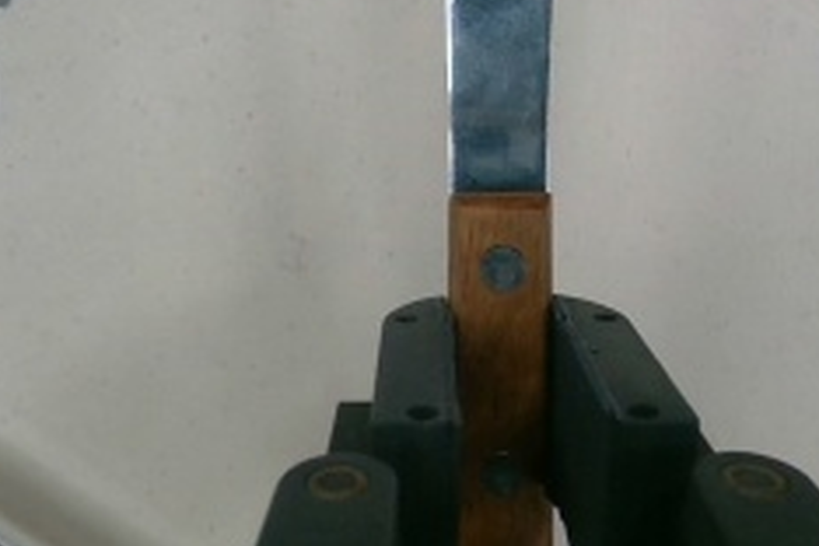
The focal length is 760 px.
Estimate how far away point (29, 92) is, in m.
0.130
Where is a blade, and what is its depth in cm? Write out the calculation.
Pixel: (495, 85)
Opposite edges: (449, 40), (547, 40)
Span in pixels = 547 - 449 = 98 px
True span ~ 1.1 cm
Distance = focal length * true span / span in pixels = 760 * 1.1 / 98 = 8.5 cm
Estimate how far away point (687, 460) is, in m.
0.066
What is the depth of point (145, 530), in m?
0.133
